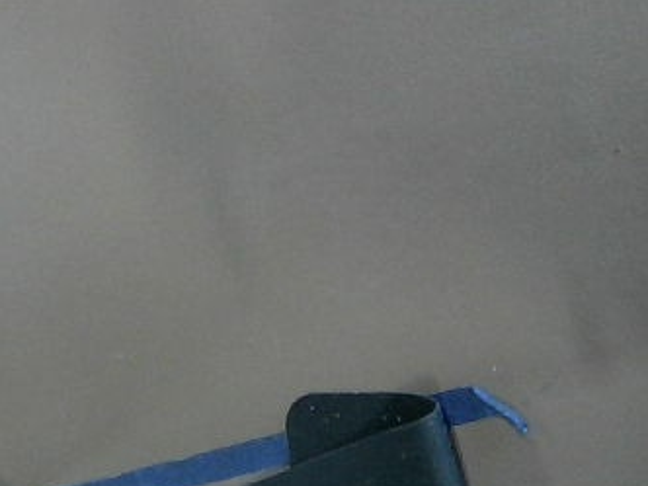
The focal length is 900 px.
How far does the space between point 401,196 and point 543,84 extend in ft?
0.17

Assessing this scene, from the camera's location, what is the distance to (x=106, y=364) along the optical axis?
0.31 m

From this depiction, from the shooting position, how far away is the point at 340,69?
25.9 centimetres

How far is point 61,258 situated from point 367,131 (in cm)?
12.0

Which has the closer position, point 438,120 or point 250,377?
point 438,120

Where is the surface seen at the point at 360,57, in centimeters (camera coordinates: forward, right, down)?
(25.6, 1.0, -5.3)

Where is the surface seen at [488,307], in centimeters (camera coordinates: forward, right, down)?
(24.8, 4.5, 1.8)

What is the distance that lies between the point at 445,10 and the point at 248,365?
12.3 centimetres

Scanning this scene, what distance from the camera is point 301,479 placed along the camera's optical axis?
0.27 meters

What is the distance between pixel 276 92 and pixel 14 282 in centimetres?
12.2

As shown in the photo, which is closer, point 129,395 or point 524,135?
point 524,135

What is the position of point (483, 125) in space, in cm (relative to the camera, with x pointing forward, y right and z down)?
(24.3, 4.3, -3.2)

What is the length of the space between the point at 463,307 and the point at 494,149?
0.04 meters

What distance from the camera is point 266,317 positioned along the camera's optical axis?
10.97 inches

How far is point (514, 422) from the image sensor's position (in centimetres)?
24.8

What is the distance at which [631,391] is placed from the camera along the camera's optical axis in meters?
0.23

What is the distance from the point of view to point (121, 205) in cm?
29.8

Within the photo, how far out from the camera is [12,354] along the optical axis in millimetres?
324

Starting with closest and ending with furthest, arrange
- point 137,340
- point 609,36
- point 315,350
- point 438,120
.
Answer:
point 609,36, point 438,120, point 315,350, point 137,340

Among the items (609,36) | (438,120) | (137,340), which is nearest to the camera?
(609,36)

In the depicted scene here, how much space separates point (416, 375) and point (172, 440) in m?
0.09

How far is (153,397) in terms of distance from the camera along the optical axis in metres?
0.30

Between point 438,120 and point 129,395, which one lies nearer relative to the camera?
point 438,120
